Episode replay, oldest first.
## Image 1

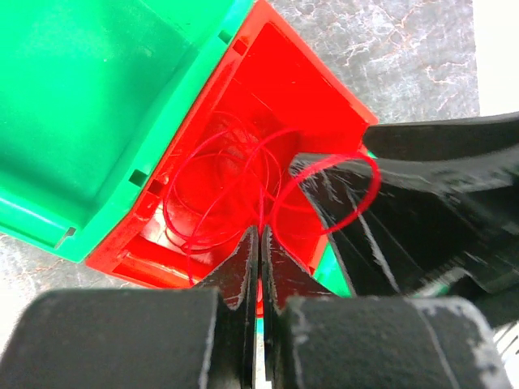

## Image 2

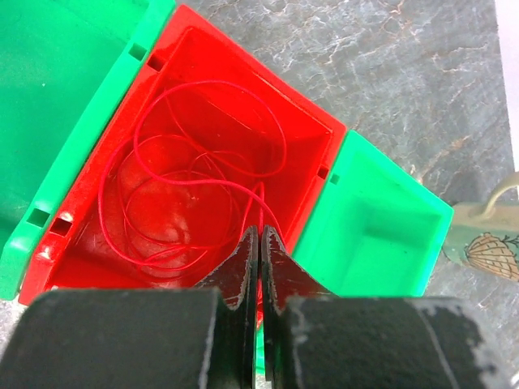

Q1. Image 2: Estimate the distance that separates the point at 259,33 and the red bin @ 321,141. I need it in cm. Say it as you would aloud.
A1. twelve centimetres

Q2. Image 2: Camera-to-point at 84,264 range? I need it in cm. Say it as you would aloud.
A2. twenty centimetres

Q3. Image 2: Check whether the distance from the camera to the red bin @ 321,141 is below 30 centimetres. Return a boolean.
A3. true

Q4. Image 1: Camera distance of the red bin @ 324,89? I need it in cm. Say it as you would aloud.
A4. twenty-one centimetres

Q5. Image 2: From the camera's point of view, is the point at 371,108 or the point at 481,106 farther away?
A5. the point at 481,106

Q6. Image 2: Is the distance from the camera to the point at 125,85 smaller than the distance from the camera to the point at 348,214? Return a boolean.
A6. true

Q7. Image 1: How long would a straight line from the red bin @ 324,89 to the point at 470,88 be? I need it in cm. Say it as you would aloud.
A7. thirty-five centimetres

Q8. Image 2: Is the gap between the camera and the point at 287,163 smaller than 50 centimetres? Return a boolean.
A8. true

